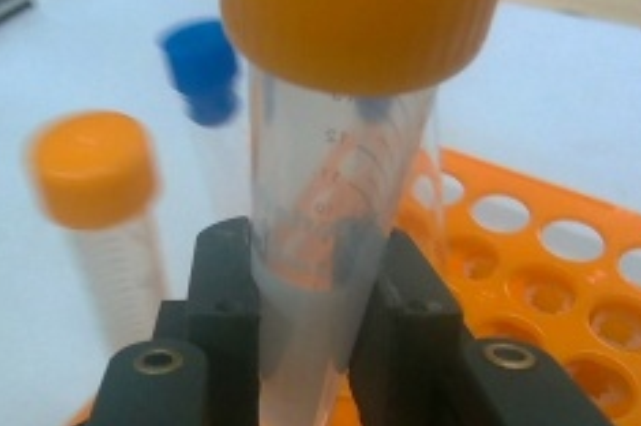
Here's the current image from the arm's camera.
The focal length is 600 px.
> Left or right: which way does the blue cap at (197, 50) travel to reach the orange cap at (88, 157) in this shot?
Left
> Is the orange cap at (88, 157) slimmer than 3 centimeters?
Yes
> Compared with the orange cap at (88, 157), is the blue cap at (197, 50) down or up in the picture?
Up
